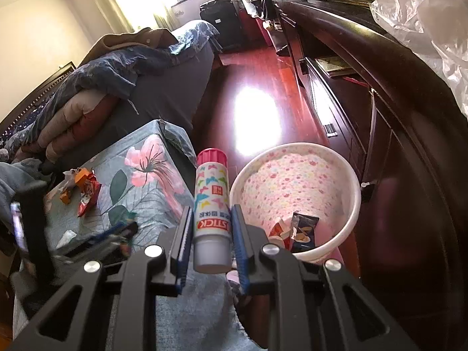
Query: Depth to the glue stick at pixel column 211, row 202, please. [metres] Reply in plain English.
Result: The z-distance from the camera to the glue stick at pixel column 211, row 202 is 0.114 m.
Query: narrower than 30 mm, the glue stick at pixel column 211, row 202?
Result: Yes.
